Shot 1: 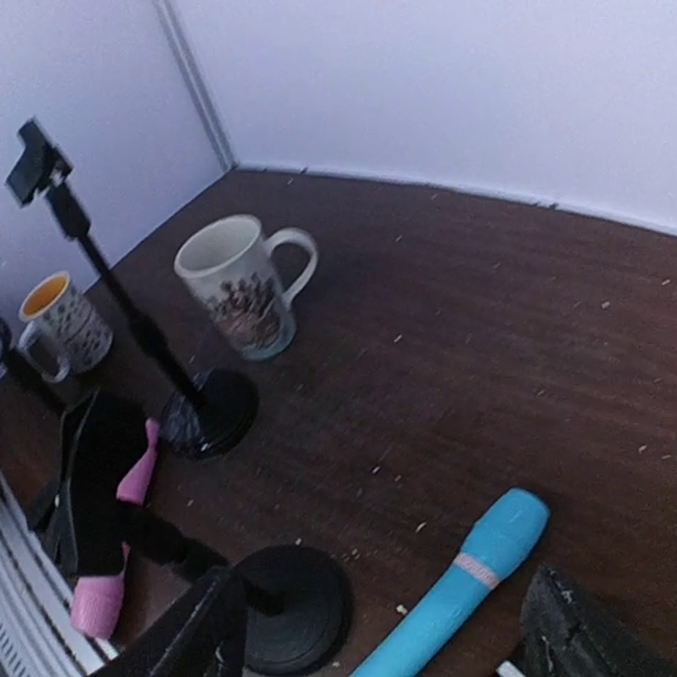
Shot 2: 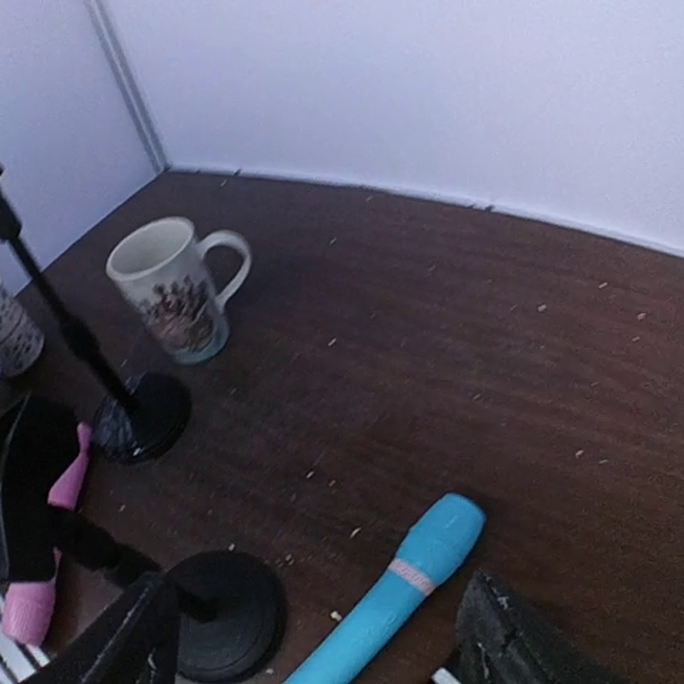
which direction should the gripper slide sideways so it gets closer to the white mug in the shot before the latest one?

left

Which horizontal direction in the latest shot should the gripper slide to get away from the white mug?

right

